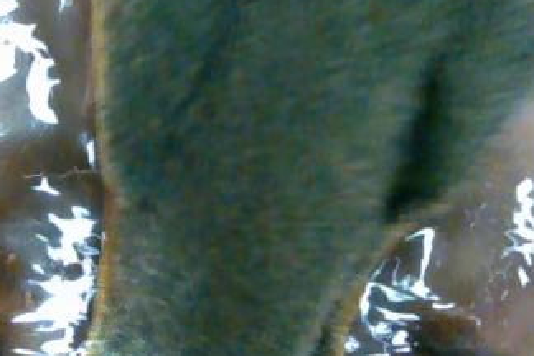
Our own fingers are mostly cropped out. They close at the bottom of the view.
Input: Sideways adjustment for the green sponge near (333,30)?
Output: right by 1.9 centimetres
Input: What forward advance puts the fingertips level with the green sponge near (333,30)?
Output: 0.7 centimetres
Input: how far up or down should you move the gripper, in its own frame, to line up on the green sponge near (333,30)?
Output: up by 5.4 centimetres
